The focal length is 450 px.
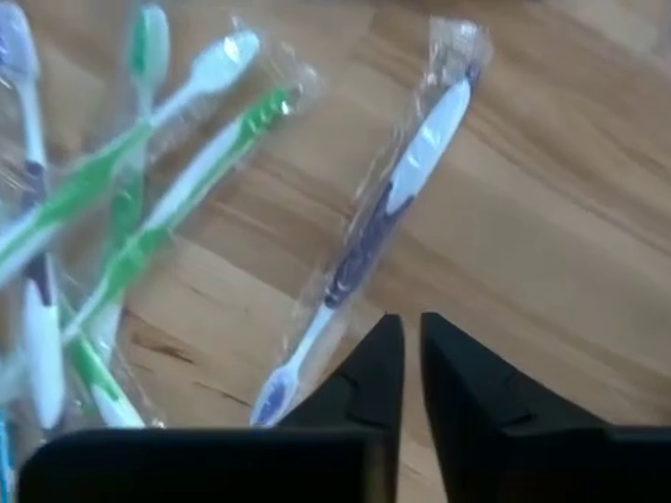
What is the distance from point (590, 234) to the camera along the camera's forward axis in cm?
18.9

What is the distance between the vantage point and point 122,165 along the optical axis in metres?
0.185

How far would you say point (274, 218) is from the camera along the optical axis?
0.203m

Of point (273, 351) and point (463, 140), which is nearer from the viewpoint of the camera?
point (463, 140)

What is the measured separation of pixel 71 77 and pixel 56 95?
1.0cm

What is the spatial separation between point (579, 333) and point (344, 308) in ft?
0.352

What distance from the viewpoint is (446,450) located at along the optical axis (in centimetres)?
8.2

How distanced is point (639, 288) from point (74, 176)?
23.9 cm

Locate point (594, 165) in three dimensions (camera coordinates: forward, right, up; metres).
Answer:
(0.185, 0.111, 0.037)

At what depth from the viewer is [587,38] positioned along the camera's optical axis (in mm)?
178

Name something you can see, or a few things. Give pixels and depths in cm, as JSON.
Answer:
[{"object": "blue-purple toothbrush", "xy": [393, 196], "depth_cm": 18.8}]

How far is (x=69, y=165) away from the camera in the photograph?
208 mm

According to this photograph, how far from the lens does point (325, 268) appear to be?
8.03 inches

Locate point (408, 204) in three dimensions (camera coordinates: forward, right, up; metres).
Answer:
(0.193, 0.032, 0.020)

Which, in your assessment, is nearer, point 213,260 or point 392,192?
point 392,192

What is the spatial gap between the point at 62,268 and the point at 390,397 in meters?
0.180

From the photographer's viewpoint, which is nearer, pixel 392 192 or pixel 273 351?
pixel 392 192

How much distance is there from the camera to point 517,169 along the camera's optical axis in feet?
0.619
